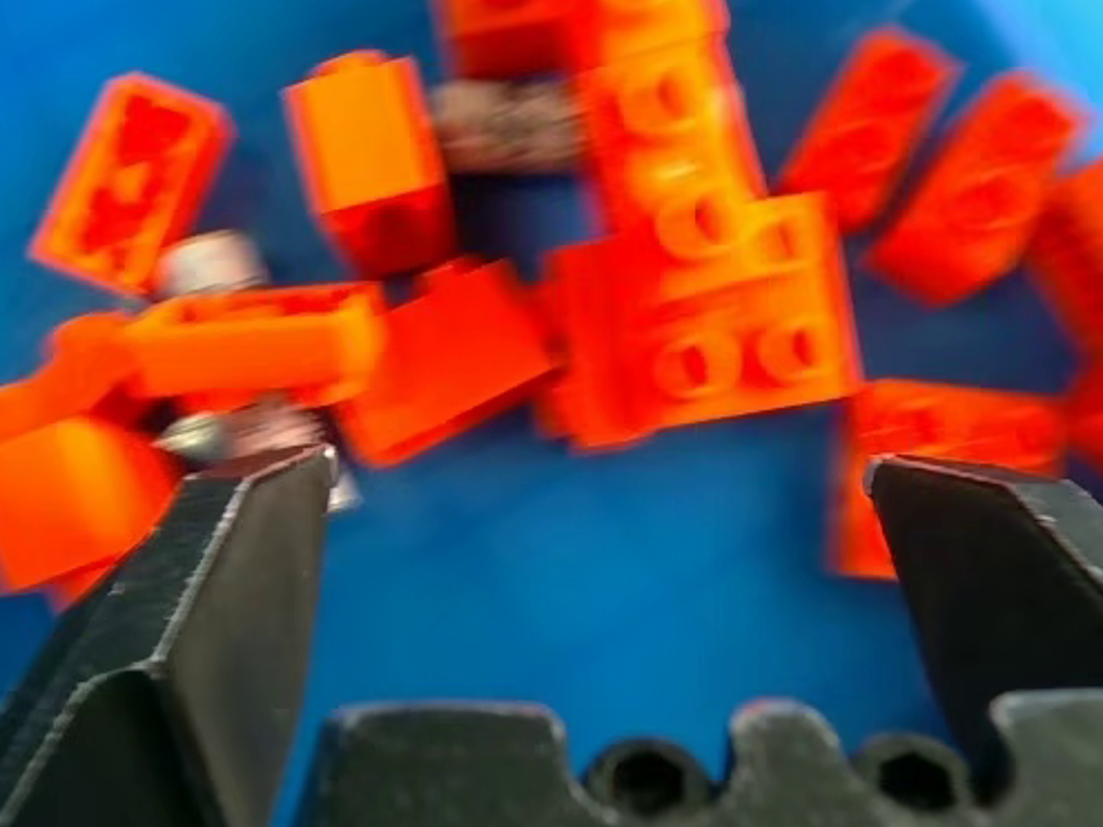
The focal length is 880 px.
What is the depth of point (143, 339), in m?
0.117
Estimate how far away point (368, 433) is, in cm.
12.8
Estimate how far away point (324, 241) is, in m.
0.142
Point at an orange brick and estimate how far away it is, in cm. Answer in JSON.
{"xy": [154, 141], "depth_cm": 13.5}
